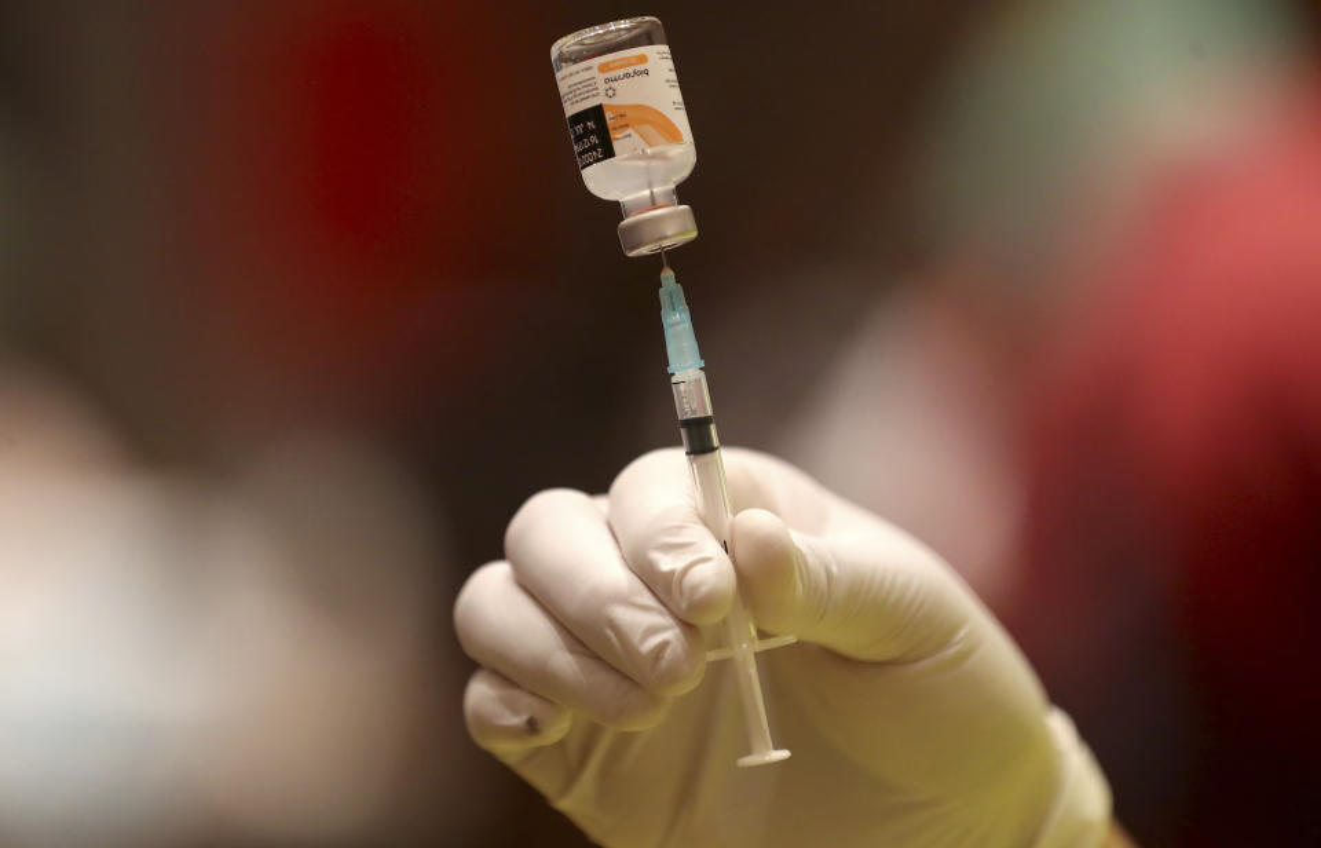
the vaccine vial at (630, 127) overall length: 3.8 cm
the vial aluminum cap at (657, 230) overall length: 1.3 cm
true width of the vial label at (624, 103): 1.8 cm
